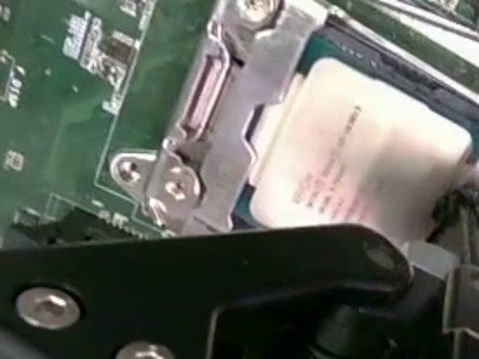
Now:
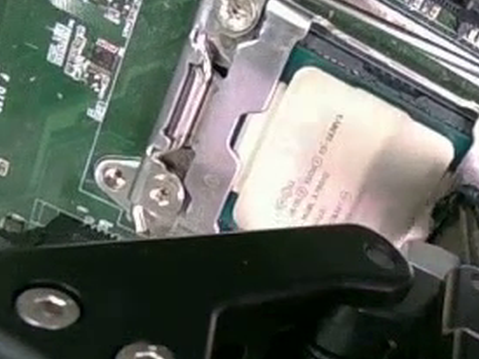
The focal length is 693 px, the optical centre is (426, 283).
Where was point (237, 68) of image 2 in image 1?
[254, 60]
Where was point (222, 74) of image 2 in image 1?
[239, 65]
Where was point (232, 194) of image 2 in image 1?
[248, 187]
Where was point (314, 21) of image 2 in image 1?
[331, 12]
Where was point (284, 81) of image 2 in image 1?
[301, 72]
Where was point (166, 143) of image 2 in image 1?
[182, 136]
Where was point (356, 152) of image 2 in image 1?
[373, 145]
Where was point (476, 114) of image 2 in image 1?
out of view
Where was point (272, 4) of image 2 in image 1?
out of view
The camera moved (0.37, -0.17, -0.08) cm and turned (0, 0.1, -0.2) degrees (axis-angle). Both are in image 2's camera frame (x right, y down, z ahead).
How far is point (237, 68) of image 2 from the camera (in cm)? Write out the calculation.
Match in image 1: (254, 60)
Lens distortion: small
Corrected for the turn = (254, 60) rotated by (0, -0.1, 0.2) degrees = (253, 59)
Disparity in x = 253 - 237 = 16 px
Pixels from centre = 253 - 426 = -173 px
Depth = (focal length * move right - pixels from centre * move ahead) / disparity = (693 * 0.37 - (-173) * (-0.08)) / 16 = (256.41 - 13.84) / 16 = 242.57 / 16 = 15.2 cm
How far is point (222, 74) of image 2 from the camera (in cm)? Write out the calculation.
Match in image 1: (239, 65)
Lens distortion: small
Corrected for the turn = (239, 65) rotated by (0, -0.1, 0.2) degrees = (238, 64)
Disparity in x = 238 - 222 = 16 px
Pixels from centre = 238 - 426 = -188 px
Depth = (focal length * move right - pixels from centre * move ahead) / disparity = (693 * 0.37 - (-188) * (-0.08)) / 16 = (256.41 - 15.04) / 16 = 241.37 / 16 = 15.1 cm
